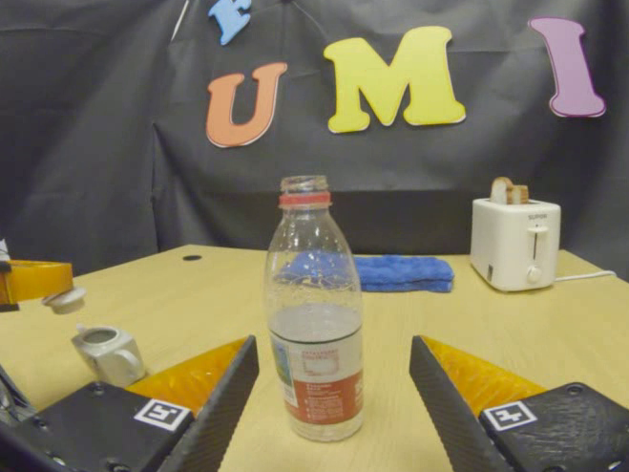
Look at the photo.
Out of point column 551, row 232 and point column 361, row 279, which is closer in?

point column 551, row 232

How far off is point column 304, row 278 from whoever took this picture? Give it in centimetres. Digits only.

16.9

How far does the camera sit from point column 284, row 150? Give it in centimetres. Digits only.

84.5

Looking at this photo, what's the depth of point column 402, row 312? Give it in centimetres. Digits only.

43.2

Point column 371, row 332 is how far from the camera? Give it in centimetres. Digits only.

38.1

